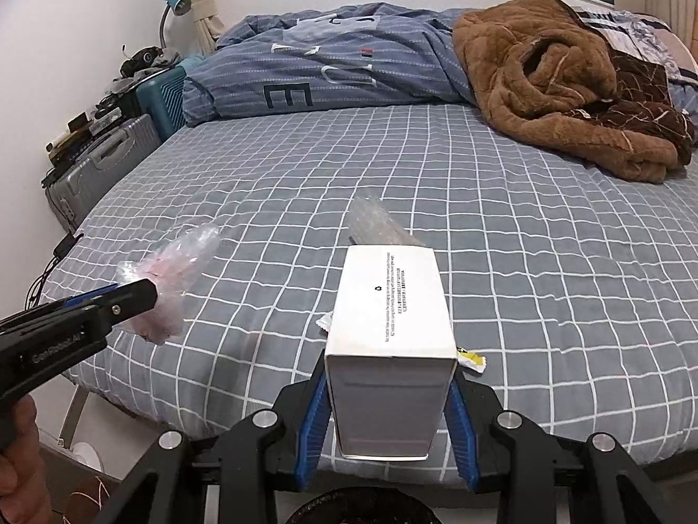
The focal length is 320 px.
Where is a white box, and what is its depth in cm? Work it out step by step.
Position in the image: (389, 355)
Endpoints: (325, 352), (456, 354)
Size in pixels = √((456 − 325)² + (354 − 352)²) = 131 px
Real size ≈ 3.9 cm
Depth = focal length × real size / size in pixels = 320 × 3.9 / 131 = 9.5 cm
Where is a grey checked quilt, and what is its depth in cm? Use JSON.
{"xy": [640, 312], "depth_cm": 31.6}
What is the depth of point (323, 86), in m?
0.812
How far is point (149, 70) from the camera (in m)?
0.802
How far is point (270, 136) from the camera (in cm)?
76.6
